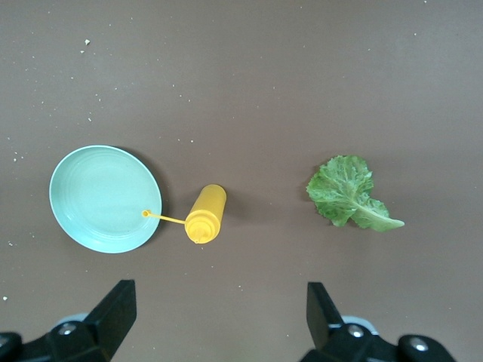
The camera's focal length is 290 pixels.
**To push the green lettuce leaf off the farther of the photo's left and right edges, which side of it do I poke, right or left?
Options: right | left**
right

**With pixel x increasing to the right, is the image centre's x minus the mint-green plate at column 101, row 190's x-coordinate positive or negative?
Options: negative | positive**
positive

**If a cloth were dragged sideways across the view toward the left, which would be the final one it met, the yellow squeeze bottle at column 204, row 220 or the green lettuce leaf?
Options: the green lettuce leaf | the yellow squeeze bottle**
the yellow squeeze bottle

